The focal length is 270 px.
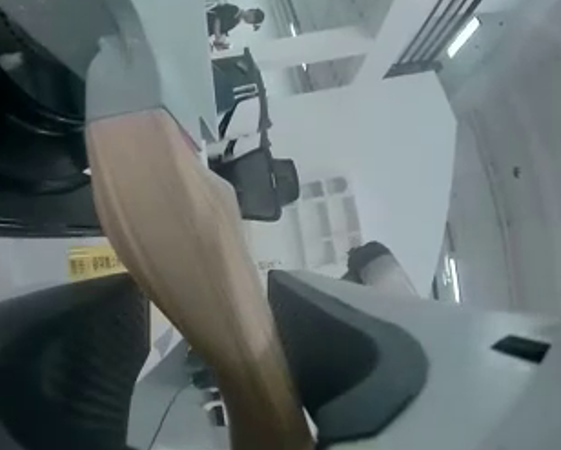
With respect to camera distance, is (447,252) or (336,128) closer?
(336,128)

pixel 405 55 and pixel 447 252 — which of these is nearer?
pixel 405 55

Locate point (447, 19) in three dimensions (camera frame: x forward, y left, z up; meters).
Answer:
(2.515, -2.137, 2.197)

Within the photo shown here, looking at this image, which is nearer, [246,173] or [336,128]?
[246,173]

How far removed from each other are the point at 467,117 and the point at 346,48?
441.7 centimetres

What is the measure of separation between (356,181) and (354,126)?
701mm

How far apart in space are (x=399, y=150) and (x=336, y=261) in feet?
5.192

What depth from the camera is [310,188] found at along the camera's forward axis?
10.304 ft

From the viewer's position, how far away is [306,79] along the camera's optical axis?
4.877 metres

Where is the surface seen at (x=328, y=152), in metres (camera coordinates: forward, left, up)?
(3.279, -0.600, 0.847)

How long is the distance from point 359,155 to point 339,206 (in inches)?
27.50

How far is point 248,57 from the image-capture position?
1.913 m

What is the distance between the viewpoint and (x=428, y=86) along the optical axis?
3.506m

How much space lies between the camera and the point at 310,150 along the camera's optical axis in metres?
3.254

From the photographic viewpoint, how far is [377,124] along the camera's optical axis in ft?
11.063

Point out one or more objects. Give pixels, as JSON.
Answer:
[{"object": "handle", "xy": [179, 266]}]

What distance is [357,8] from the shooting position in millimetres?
2840

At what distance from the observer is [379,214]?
10.950ft
